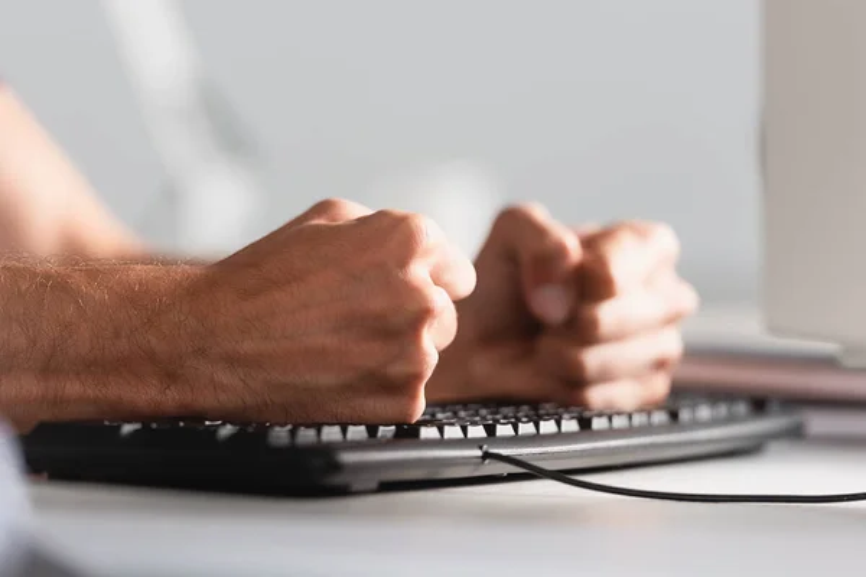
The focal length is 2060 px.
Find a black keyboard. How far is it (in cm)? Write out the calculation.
Pixel: (397, 443)
Endpoints: (28, 460), (795, 426)
Size in pixels = sqrt((795 - 28)^2 + (460 - 426)^2) = 768 px
True size ≈ 31.0 cm
Depth = focal length * true size / size in pixels = 2060 * 31.0 / 768 = 83.2 cm
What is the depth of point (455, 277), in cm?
90.0
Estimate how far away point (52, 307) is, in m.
0.902
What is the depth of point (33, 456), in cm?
85.0
